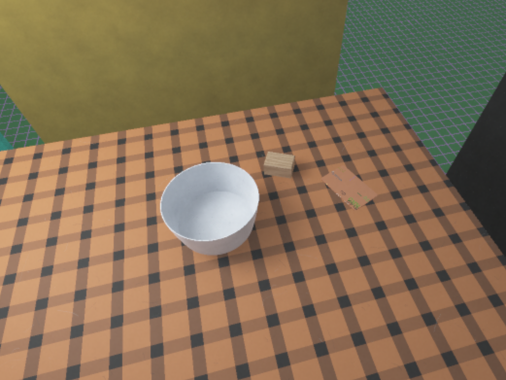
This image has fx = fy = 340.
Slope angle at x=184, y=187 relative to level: 80°
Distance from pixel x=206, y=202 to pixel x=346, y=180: 24.1cm
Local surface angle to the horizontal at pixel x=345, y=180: 0°
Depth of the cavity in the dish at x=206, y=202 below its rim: 5.9cm
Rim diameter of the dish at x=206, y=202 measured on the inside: 13.9cm
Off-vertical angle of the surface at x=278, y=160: 89°
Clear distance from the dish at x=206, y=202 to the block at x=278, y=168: 5.7cm
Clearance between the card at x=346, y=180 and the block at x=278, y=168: 5.1cm
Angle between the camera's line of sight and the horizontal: 52°
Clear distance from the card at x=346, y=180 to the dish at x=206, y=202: 13.1cm
